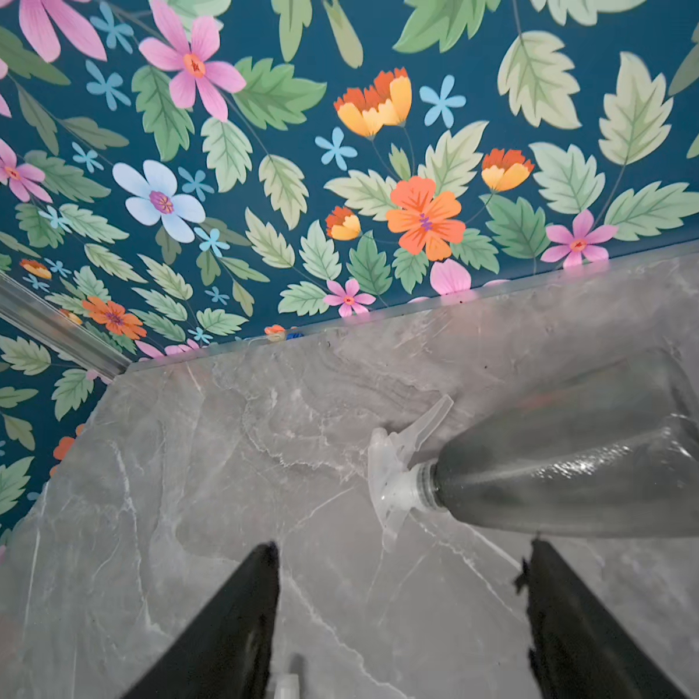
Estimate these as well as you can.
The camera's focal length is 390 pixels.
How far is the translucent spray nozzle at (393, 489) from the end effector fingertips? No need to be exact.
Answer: Roughly 0.21 m.
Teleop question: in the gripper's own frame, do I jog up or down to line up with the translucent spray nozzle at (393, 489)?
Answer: Down.
